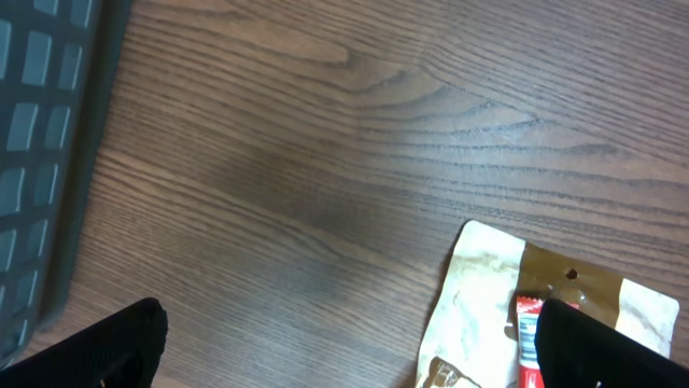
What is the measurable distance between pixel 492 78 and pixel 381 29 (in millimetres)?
80

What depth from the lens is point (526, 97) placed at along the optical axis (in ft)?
0.748

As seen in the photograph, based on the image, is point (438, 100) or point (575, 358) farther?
point (438, 100)

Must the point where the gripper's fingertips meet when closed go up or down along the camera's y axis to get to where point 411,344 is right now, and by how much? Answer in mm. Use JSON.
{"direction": "down", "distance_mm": 77}

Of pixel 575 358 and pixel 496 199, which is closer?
pixel 575 358

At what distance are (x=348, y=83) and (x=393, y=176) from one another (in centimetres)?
7.0

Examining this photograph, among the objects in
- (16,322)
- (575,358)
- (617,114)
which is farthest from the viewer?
(16,322)

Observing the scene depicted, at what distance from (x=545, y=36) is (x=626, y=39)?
0.162 ft

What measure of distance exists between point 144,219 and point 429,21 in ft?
0.813

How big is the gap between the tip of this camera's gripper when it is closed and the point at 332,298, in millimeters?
169

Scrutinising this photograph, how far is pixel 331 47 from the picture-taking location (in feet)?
0.770

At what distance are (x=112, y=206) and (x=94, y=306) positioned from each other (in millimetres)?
86

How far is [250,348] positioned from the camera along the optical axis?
0.270 m

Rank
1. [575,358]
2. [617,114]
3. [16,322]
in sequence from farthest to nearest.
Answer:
[16,322] → [617,114] → [575,358]

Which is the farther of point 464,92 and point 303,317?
point 303,317

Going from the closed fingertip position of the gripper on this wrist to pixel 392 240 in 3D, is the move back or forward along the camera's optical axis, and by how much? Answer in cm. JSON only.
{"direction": "forward", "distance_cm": 15.3}

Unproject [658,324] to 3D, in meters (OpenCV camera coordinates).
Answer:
(0.212, 0.089, 0.236)

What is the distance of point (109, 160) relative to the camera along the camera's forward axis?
0.851 ft

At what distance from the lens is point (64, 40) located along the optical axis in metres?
0.219

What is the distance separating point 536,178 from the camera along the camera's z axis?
0.234 m

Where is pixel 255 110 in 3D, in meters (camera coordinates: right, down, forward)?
(-0.064, -0.059, 0.245)

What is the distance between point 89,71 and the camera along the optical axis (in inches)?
9.57

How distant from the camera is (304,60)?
0.779 ft

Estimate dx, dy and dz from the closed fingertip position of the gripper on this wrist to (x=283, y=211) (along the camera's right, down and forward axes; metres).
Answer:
(-0.045, -0.022, 0.158)

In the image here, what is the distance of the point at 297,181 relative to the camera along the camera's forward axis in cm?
24.9

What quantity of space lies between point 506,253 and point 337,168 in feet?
0.429

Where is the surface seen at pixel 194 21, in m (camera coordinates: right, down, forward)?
(-0.106, -0.120, 0.240)
